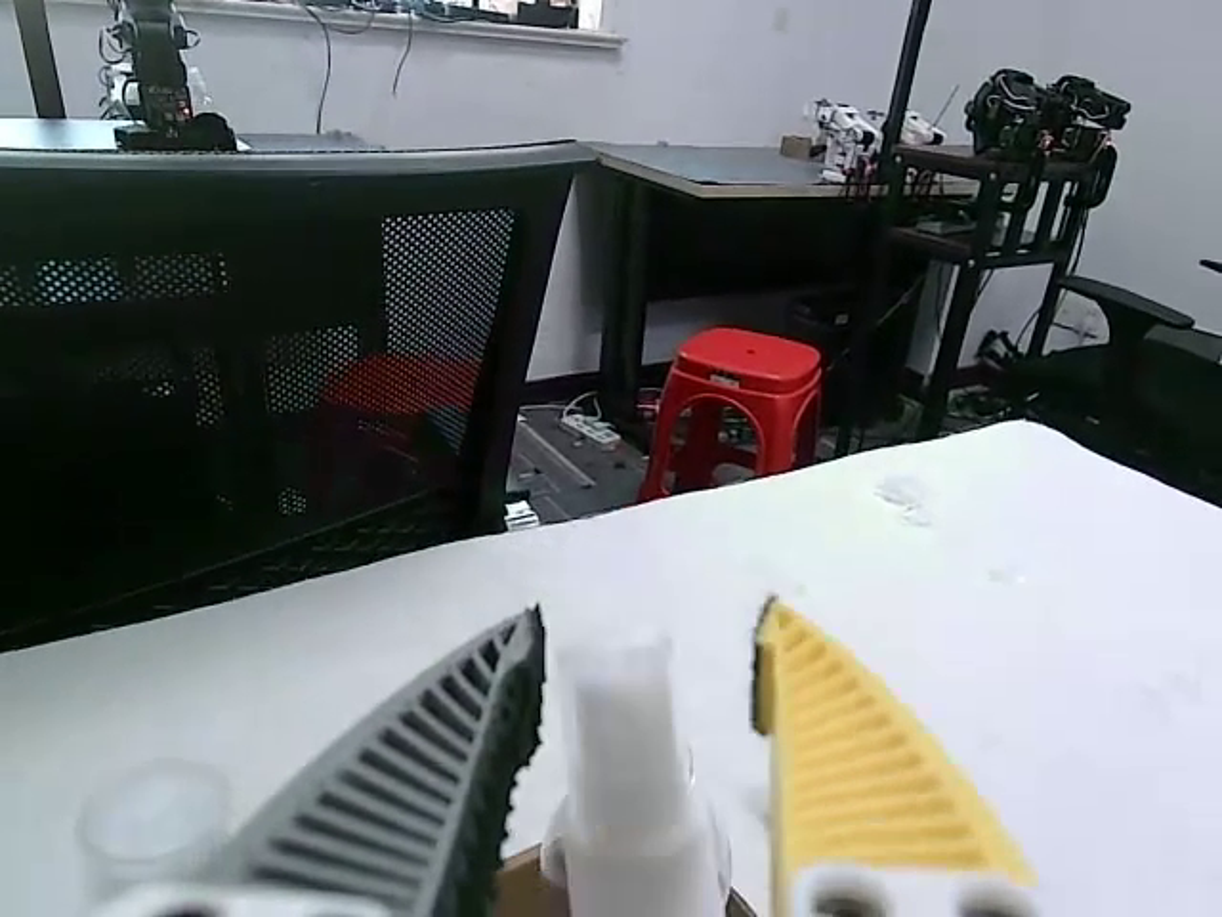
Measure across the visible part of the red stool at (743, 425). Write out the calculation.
Physical size ≈ 37.6 cm
Opposite edges: (657, 408), (816, 440)
Size in the image = √((816 − 657)² + (440 − 408)²) = 162 px
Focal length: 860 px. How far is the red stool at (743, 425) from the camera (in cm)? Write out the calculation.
Depth = focal length × physical size / size in the image = 860 × 37.6 / 162 = 199.6 cm
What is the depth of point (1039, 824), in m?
0.330
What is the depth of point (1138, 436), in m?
1.652
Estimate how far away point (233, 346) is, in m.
0.461
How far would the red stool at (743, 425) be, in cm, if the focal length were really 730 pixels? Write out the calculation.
Depth = focal length × physical size / size in the image = 730 × 37.6 / 162 = 169.4 cm
